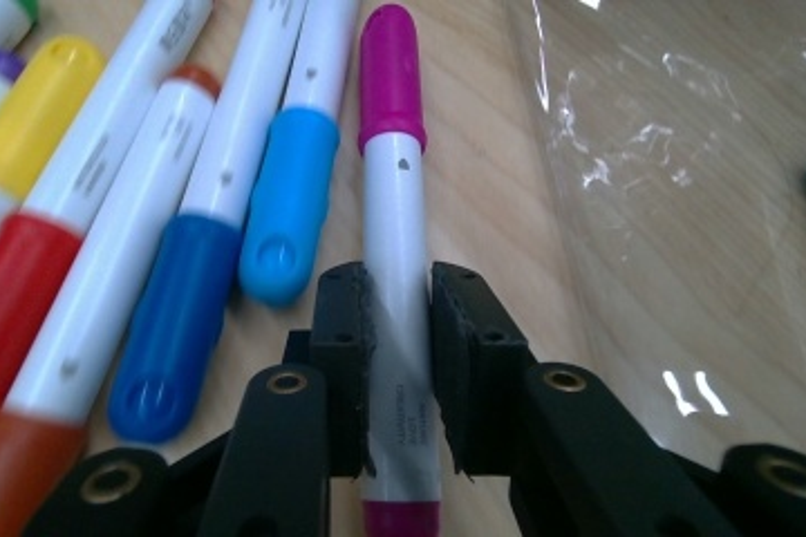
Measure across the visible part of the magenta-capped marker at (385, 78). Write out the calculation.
True span ≈ 1.4 cm
Endpoints: (361, 78), (419, 78)
Span in the image = 419 - 361 = 58 px
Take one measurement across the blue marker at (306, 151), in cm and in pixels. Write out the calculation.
True span ≈ 1.5 cm
Endpoints: (270, 142), (333, 158)
Span in the image = sqrt((333 - 270)^2 + (158 - 142)^2) = 65 px
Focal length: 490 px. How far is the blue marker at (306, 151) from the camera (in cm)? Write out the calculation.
Depth = focal length * true span / span in the image = 490 * 1.5 / 65 = 11.3 cm
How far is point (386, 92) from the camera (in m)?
0.110
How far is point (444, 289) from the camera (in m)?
0.084
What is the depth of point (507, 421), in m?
0.072
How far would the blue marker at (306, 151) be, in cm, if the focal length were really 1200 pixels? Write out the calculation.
Depth = focal length * true span / span in the image = 1200 * 1.5 / 65 = 27.7 cm
